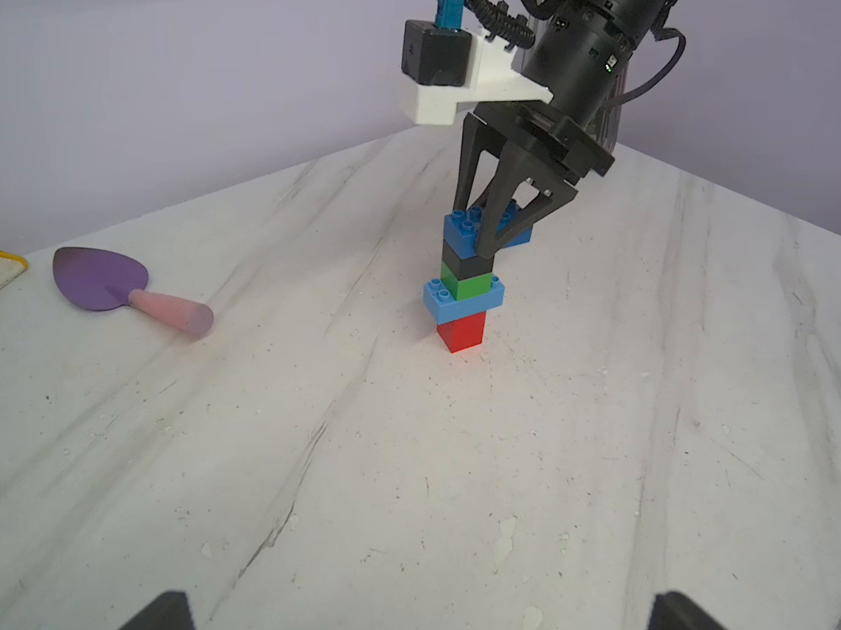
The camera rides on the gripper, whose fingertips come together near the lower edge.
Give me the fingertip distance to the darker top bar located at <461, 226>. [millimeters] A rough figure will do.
302 mm

